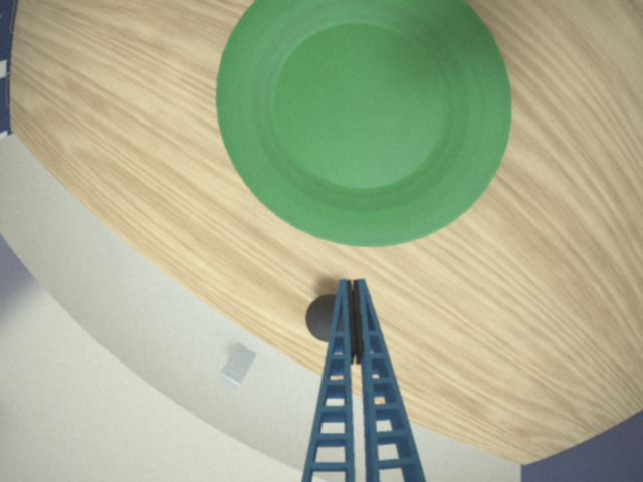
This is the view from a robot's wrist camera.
Prompt: Teleop check — nudging the hand 3.3 in forward, would it still be short of the plate at (364, 113)? Reply YES or NO.
Response: YES

Prompt: what's the side-to-side gap from the fingers to the ball at (322, 317)
Response: I need to move sideways to line up with the ball at (322, 317), and the move is 0.5 in to the left.

Prompt: remaining end effector advance to the surface at (263, 314)?
Response: The axial distance from the jaws to the surface at (263, 314) is 6.1 in.

Prompt: Along the tool's pointing axis, how far past the tip is the ball at (322, 317)?
Response: Along the tool axis, the ball at (322, 317) sits beyond the tool tip by 3.7 in.

Prompt: Quick check: fingertips to the surface at (554, 331), along the approach axis, how far?
Response: The forward distance from the fingertips along the approach axis to the surface at (554, 331) is 2.3 in.

